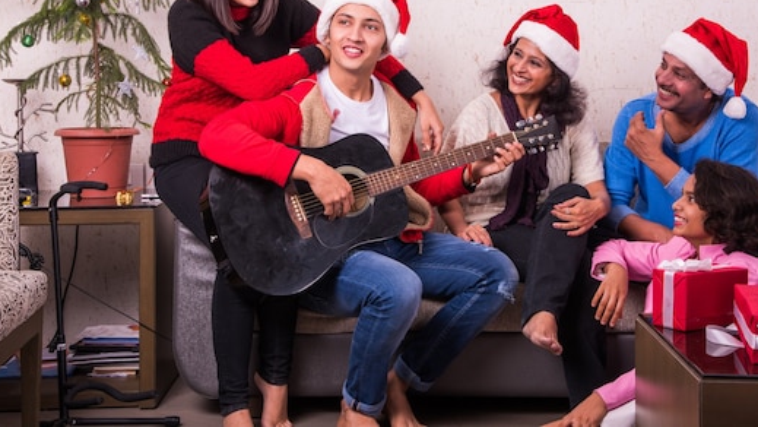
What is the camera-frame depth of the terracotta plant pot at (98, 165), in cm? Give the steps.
Edges: (54, 133), (138, 133)
Real span across the line of sight ≈ 23.8 cm
Span in pixels = 138 - 54 = 84 px
Focal length ≈ 1000 px
Distance from the camera = focal length * real span / span in pixels = 1000 * 23.8 / 84 = 283.3 cm
